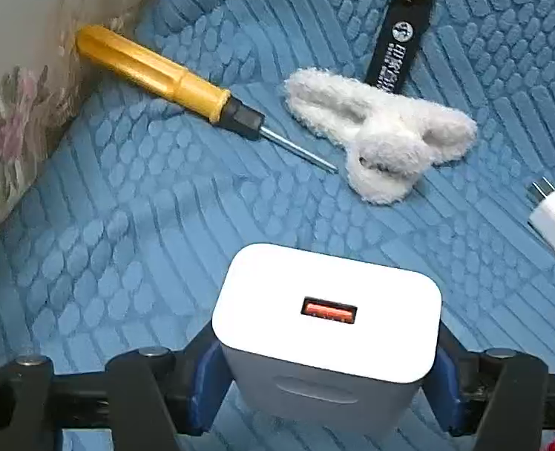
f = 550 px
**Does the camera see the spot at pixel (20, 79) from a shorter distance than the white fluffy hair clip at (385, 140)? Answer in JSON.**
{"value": true}

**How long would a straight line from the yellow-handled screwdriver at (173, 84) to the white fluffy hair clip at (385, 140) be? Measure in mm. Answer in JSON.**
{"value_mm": 115}

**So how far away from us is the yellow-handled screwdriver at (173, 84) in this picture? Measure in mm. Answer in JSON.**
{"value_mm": 287}

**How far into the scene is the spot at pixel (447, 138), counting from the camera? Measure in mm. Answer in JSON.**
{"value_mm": 305}

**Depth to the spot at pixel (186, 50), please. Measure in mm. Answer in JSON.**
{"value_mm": 321}

